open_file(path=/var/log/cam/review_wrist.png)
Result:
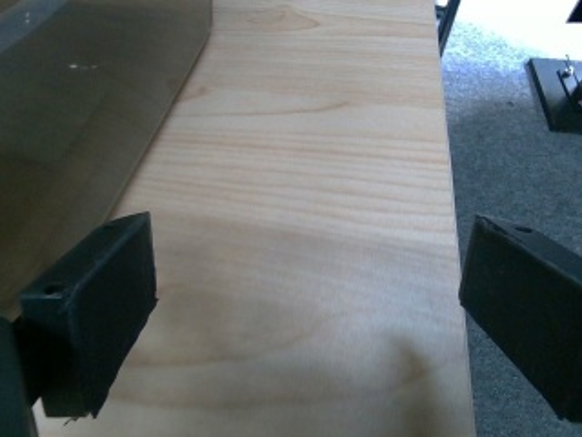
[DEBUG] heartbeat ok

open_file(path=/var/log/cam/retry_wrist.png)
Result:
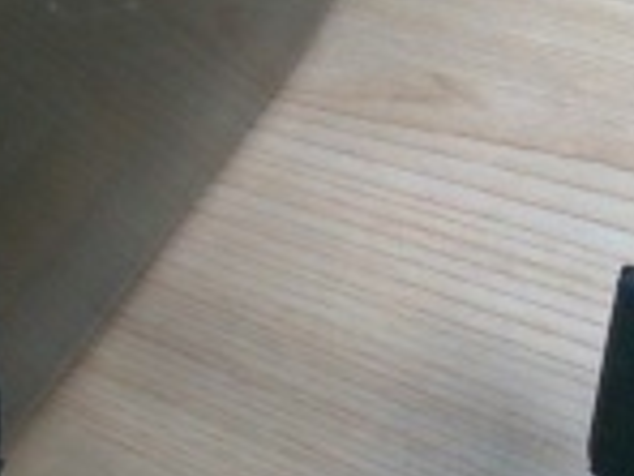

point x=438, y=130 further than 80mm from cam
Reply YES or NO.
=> YES
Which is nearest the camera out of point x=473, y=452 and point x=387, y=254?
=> point x=473, y=452
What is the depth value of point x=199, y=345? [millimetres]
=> 147
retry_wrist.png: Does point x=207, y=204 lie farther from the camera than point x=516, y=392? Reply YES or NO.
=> YES
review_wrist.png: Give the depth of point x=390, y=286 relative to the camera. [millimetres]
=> 127
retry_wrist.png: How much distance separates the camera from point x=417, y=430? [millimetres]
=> 138
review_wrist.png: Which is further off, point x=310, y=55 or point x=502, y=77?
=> point x=502, y=77
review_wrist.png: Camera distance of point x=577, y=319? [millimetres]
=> 64
